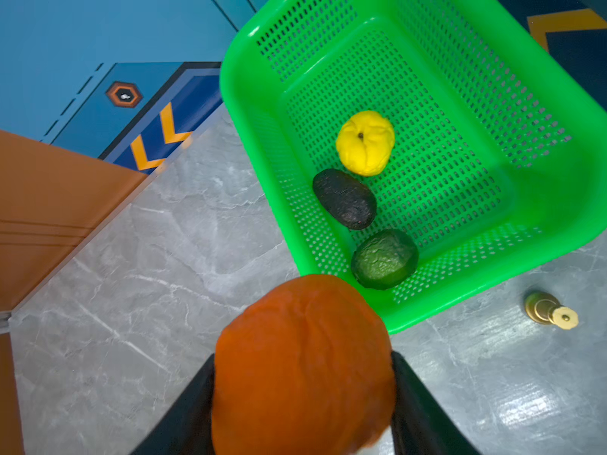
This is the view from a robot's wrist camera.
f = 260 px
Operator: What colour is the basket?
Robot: Bright green
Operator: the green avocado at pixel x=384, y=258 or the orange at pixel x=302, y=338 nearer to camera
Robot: The orange is nearer.
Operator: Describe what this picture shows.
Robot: A gripper holds a round orange object near a plastic basket with a yellow item and two dark, oval fruit-like items in it, on a grey marbled surface.
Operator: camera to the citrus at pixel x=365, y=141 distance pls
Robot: That's 27.8cm.
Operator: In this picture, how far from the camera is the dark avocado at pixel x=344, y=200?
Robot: Maybe 28.7cm.
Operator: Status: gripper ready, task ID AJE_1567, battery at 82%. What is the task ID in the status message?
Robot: The task ID is AJE_1567.
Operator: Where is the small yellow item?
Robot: In the basket
